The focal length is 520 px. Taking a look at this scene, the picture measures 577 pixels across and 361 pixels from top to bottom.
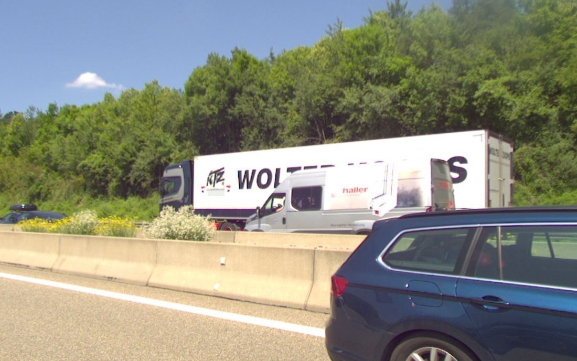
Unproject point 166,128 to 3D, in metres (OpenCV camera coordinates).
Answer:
(-13.55, -5.63, 57.08)

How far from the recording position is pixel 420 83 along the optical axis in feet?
117

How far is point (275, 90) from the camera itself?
1884 inches

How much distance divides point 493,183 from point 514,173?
1.62m

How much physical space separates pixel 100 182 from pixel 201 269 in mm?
54861

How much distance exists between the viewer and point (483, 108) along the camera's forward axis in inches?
1296

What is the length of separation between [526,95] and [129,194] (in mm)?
38998

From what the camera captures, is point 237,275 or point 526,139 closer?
point 237,275

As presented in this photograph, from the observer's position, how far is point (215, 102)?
48375 mm

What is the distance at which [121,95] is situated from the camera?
238ft

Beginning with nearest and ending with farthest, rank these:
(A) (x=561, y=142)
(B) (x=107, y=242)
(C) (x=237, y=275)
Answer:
(C) (x=237, y=275) → (B) (x=107, y=242) → (A) (x=561, y=142)

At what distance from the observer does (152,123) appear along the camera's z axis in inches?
2304

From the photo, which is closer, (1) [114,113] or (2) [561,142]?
(2) [561,142]

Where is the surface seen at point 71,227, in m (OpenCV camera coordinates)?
(-5.47, 1.14, 12.71)

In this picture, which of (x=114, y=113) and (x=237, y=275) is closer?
(x=237, y=275)

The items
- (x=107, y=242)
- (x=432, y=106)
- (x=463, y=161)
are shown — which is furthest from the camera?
(x=432, y=106)

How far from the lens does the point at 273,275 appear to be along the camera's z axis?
304 inches

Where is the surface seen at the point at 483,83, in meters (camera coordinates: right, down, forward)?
(11.79, -5.74, 33.10)

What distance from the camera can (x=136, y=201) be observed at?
5303 centimetres

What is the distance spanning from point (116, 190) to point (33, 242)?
45.6 metres

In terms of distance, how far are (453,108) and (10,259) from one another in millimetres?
29344

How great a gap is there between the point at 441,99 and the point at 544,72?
7.50 meters

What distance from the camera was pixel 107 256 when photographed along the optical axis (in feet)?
33.9
